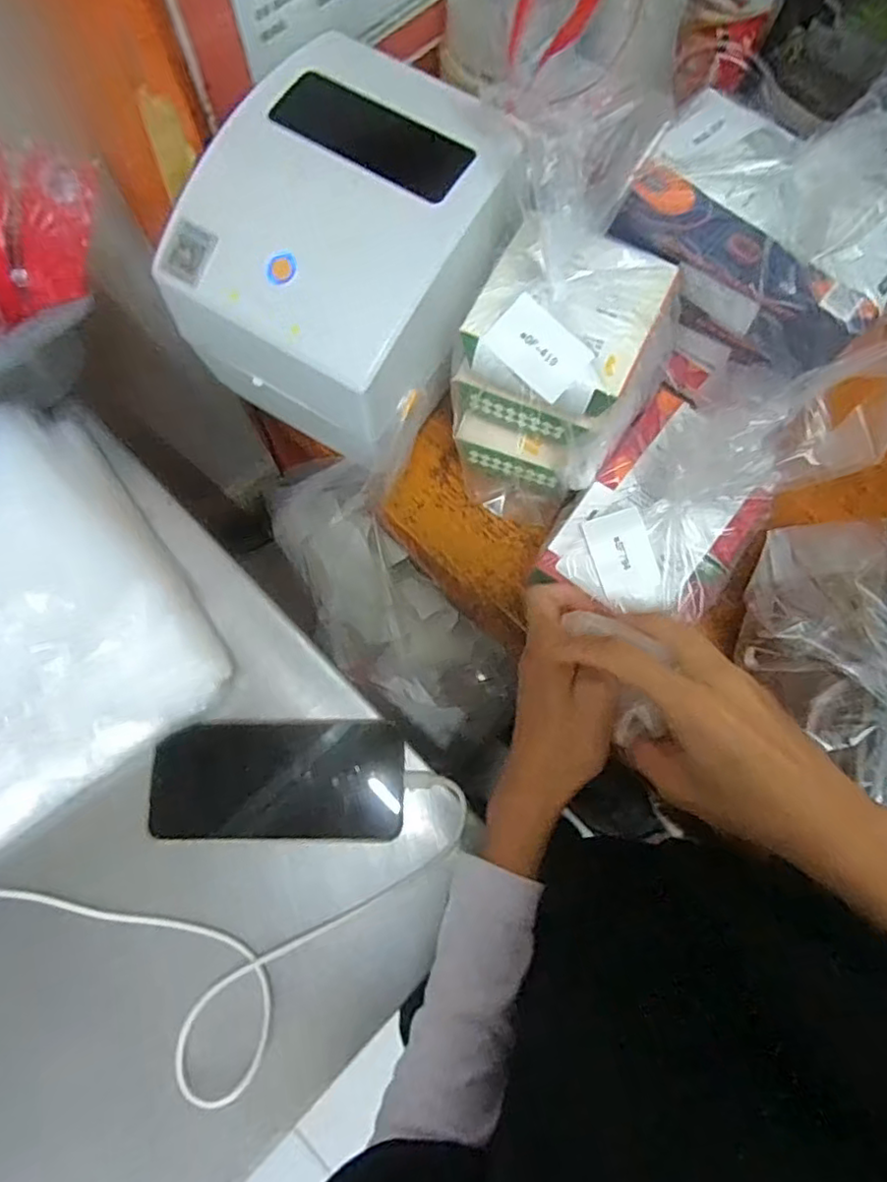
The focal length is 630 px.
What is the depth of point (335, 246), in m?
0.38
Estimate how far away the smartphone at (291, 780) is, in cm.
43.2
